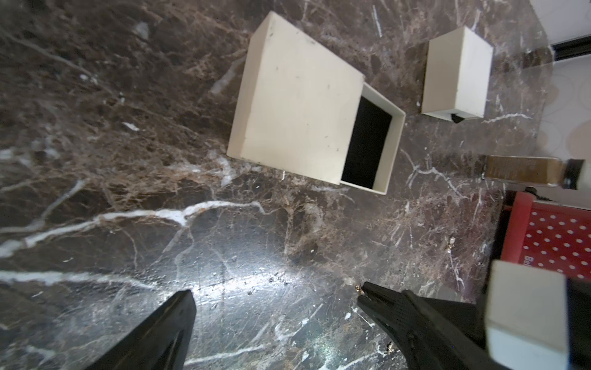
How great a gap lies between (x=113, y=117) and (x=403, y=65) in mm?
266

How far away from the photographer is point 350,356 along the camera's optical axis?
259 millimetres

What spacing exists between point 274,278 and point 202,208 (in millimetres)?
88

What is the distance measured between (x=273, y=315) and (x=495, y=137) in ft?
1.604

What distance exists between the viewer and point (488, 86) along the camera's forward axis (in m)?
0.346

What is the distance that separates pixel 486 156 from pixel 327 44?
39.3cm

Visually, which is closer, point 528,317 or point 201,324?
point 528,317

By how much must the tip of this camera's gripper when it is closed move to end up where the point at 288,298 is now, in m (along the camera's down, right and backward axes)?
(0.049, -0.004, -0.100)

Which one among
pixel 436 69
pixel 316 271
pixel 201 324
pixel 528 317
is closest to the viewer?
pixel 528 317

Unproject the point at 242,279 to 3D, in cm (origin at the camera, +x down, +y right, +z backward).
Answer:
(7.2, -4.0, -16.8)

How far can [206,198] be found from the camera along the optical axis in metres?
0.145

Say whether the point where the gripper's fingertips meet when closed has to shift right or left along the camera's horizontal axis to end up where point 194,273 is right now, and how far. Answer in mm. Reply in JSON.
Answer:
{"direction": "left", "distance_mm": 70}

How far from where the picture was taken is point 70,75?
0.104m

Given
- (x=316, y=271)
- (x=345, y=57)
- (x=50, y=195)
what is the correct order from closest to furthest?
(x=50, y=195)
(x=345, y=57)
(x=316, y=271)

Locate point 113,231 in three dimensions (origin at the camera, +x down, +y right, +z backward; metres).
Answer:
(0.026, -0.105, -0.122)

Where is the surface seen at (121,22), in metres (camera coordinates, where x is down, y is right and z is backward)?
(-0.082, -0.091, -0.110)

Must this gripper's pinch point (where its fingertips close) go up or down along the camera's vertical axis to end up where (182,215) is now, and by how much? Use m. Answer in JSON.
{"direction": "up", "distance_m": 0.031}

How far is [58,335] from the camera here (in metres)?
0.116

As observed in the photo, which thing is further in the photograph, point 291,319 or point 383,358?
point 383,358

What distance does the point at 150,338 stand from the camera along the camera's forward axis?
68mm

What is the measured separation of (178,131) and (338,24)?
15.7 cm

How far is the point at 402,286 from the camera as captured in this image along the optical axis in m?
0.296

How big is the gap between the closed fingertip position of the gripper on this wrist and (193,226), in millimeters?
87

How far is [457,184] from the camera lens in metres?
0.339

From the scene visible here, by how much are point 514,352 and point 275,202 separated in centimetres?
14.5

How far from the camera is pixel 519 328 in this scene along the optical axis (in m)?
0.075

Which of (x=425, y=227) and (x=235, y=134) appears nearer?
(x=235, y=134)
